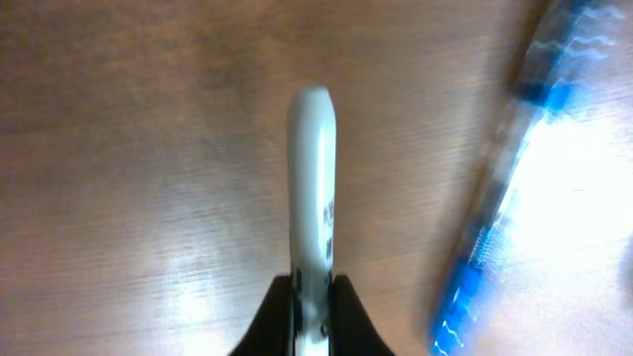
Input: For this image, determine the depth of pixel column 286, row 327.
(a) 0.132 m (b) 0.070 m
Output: b
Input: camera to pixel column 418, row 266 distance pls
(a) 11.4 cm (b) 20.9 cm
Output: a
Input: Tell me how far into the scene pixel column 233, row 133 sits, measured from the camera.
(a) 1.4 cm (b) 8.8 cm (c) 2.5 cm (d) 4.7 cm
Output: b
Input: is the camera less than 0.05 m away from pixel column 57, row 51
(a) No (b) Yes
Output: a
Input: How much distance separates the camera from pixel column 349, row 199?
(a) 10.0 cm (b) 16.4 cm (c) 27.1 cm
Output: a
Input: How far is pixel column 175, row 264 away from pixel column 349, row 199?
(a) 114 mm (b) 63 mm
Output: b
